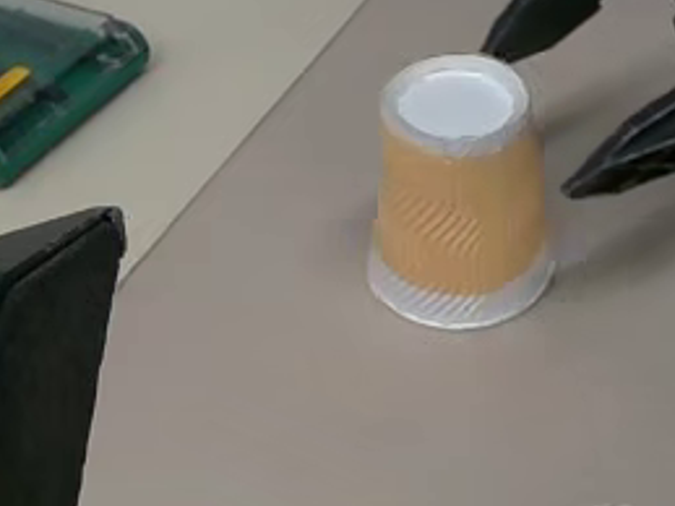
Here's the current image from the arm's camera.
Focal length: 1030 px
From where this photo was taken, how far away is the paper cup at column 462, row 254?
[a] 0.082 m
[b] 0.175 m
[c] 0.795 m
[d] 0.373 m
[d]
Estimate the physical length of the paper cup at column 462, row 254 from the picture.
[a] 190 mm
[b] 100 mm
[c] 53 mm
[b]
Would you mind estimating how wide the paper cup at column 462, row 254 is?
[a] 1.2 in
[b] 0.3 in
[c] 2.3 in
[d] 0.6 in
[c]
